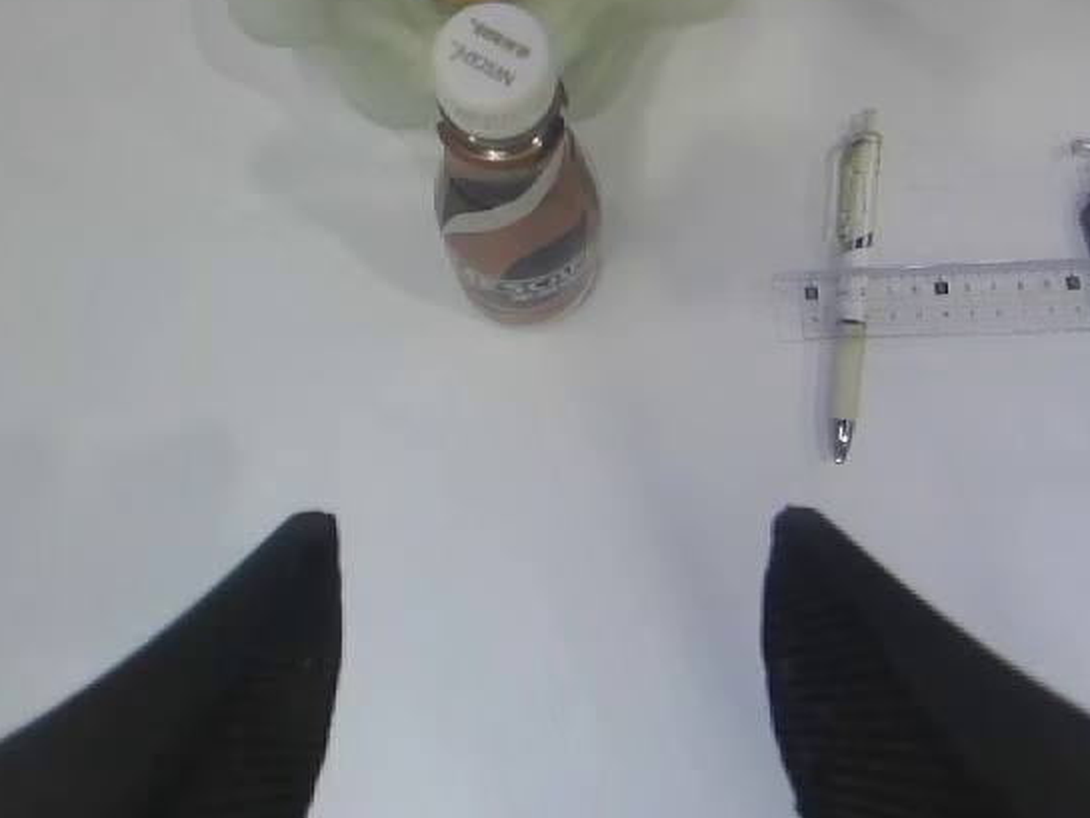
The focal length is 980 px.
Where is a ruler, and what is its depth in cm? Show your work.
Pixel: (1005, 295)
Opposite edges: (971, 264), (974, 334)
Apparent span = sqrt((974 - 971)**2 + (334 - 264)**2) = 70 px
Physical span ~ 2.8 cm
Distance = focal length * physical span / apparent span = 980 * 2.8 / 70 = 39.2 cm
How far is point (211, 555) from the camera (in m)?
0.38
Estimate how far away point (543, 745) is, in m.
0.35
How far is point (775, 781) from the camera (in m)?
0.35
